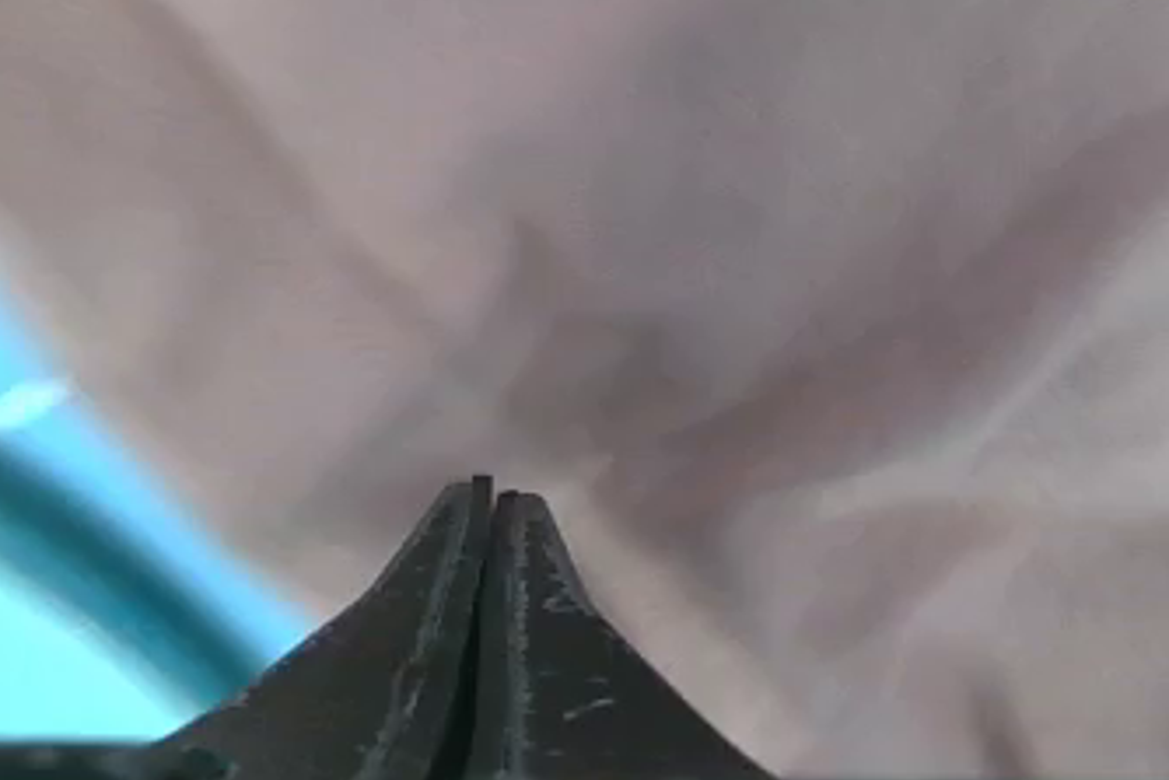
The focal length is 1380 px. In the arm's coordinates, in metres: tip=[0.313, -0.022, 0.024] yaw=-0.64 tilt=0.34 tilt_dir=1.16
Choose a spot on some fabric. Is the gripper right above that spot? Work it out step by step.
Fabric: at (932, 68)
Where the gripper would land: (513, 444)
Offset right in the picture ≈ 0.041 m
Offset up in the picture ≈ 0.048 m
Picture right, in the arm's axes = (cos(yaw), sin(yaw)) = (cos(-0.64), sin(-0.64)) = (0.802, -0.597)
Picture up, in the arm's axes = (-sin(yaw), cos(yaw)) = (0.597, 0.802)
Move = offset right × picture right + offset up × picture up = 0.041 × (0.802, -0.597) + 0.048 × (0.597, 0.802) = (0.062, 0.014) m
Goal = tip + move = (0.313, -0.022) + (0.062, 0.014) = (0.375, -0.008) m
Length of the move = √(0.062² + 0.014²) = 0.064 m
Lined up (within 0.02 m)? 0.064 ≥ 0.02, so no
